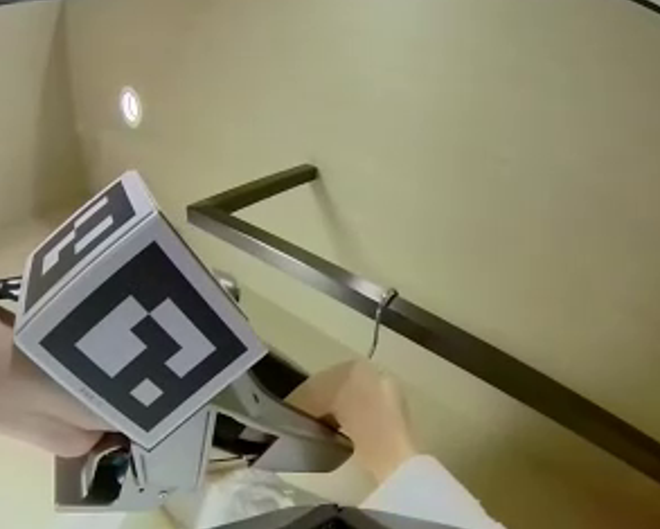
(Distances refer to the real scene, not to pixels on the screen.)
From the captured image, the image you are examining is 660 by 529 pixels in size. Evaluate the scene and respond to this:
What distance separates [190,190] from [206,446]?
0.60m

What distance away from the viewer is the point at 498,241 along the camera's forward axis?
37.0cm

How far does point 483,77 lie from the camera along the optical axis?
0.32m

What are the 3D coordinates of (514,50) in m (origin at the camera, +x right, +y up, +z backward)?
(0.172, 0.213, -0.289)

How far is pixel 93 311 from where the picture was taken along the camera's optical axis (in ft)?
0.30

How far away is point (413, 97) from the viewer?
0.37 meters

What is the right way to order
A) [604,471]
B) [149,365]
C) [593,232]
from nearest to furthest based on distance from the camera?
[149,365], [593,232], [604,471]

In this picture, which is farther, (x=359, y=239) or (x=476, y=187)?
(x=359, y=239)

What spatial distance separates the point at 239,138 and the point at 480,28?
0.37m

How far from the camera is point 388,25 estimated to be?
0.35 m

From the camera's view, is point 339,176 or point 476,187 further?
point 339,176

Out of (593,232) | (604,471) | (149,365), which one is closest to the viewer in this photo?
(149,365)

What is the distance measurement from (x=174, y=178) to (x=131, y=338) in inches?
25.69

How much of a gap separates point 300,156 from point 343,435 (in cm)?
38.3

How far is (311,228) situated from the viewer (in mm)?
520

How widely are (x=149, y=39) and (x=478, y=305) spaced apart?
706 mm

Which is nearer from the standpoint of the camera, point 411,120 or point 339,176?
point 411,120

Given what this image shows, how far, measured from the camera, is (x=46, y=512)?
0.900ft

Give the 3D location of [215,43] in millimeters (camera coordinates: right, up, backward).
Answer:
(-171, 338, -480)

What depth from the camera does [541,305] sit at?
1.193ft

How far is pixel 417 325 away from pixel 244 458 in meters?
0.15

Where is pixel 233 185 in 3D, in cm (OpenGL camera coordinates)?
(-16.4, 13.7, -58.0)

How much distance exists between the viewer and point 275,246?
0.960 feet
